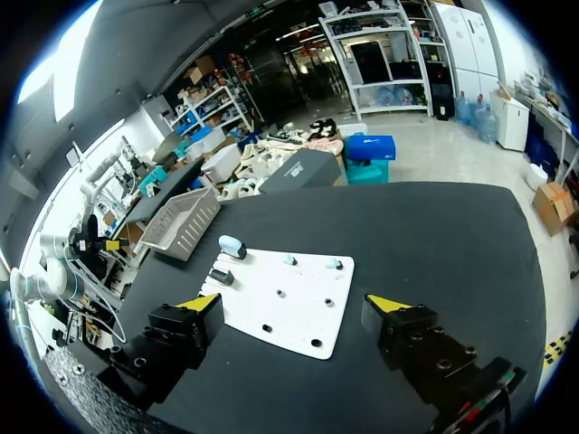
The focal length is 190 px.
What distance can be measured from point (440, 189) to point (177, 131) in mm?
5124

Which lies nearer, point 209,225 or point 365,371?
point 365,371

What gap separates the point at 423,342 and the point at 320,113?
406.2 centimetres

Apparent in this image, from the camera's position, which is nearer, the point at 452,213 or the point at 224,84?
the point at 452,213

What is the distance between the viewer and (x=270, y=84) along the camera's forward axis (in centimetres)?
331.7

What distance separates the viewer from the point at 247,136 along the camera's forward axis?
3.137 metres

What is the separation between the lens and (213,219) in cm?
56.6

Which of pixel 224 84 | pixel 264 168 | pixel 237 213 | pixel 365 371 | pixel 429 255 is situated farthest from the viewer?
pixel 224 84

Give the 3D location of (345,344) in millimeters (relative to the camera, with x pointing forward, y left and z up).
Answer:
(209, -67, -153)

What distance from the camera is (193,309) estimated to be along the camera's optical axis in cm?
7.2

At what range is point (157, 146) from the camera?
3.686m

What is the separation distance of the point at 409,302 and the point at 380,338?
0.592ft

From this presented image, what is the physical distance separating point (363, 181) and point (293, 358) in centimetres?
111.9

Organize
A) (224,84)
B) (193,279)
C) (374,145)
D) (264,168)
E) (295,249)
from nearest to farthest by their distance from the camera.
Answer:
(295,249) < (193,279) < (264,168) < (374,145) < (224,84)

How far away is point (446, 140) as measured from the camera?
1476mm

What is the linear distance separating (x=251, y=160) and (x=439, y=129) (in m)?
2.306

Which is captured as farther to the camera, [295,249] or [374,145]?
[374,145]

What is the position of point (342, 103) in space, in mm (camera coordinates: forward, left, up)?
(3148, -976, 2472)

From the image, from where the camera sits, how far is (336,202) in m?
0.393

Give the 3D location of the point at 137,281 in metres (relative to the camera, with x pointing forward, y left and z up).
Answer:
(0.546, 0.620, -0.217)

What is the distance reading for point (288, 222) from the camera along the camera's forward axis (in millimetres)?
410

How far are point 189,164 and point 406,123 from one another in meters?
2.675

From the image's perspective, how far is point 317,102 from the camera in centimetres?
344.8
